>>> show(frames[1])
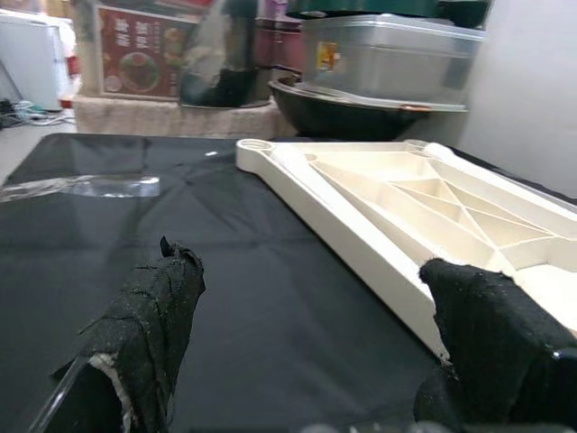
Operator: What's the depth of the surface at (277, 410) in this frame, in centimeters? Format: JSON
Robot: {"estimate_cm": 18.7}
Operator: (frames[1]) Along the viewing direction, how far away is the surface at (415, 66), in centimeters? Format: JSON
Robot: {"estimate_cm": 64.8}
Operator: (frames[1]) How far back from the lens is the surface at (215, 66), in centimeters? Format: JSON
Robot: {"estimate_cm": 84.3}
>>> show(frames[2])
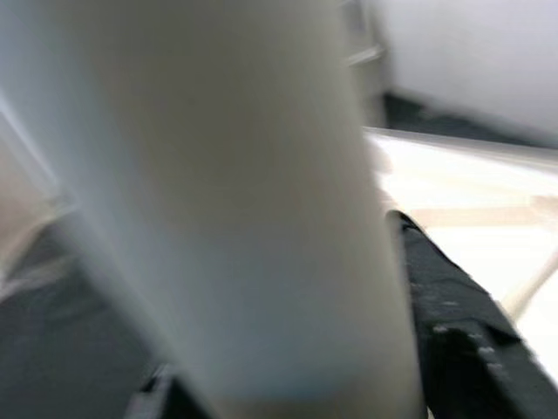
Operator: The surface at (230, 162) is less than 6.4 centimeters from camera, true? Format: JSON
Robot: {"estimate": true}
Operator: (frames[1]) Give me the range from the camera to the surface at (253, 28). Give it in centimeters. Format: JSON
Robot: {"estimate_cm": 87.7}
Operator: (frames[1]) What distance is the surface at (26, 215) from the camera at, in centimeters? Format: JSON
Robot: {"estimate_cm": 31.8}
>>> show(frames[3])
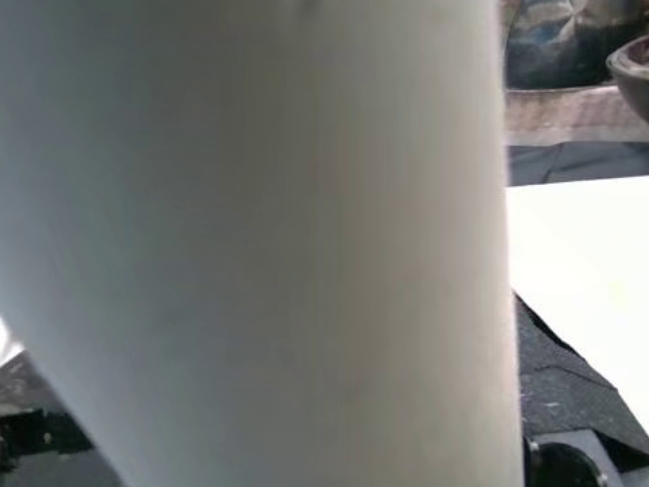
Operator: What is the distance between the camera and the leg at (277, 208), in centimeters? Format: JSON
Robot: {"estimate_cm": 4.6}
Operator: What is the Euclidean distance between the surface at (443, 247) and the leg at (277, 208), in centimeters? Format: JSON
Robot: {"estimate_cm": 1.7}
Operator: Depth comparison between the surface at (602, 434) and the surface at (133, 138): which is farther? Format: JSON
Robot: {"estimate": "surface at (602, 434)"}
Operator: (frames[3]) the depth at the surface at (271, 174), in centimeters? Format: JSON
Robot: {"estimate_cm": 4.4}
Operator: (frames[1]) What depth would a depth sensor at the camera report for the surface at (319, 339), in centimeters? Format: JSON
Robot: {"estimate_cm": 23.7}
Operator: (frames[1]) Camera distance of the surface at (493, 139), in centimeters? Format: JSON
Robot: {"estimate_cm": 68.2}
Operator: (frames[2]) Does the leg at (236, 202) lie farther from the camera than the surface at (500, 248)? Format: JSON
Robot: {"estimate": false}
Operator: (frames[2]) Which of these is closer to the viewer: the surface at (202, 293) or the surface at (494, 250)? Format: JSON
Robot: {"estimate": "surface at (202, 293)"}
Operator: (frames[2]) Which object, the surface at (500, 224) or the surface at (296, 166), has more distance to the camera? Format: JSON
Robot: {"estimate": "surface at (500, 224)"}
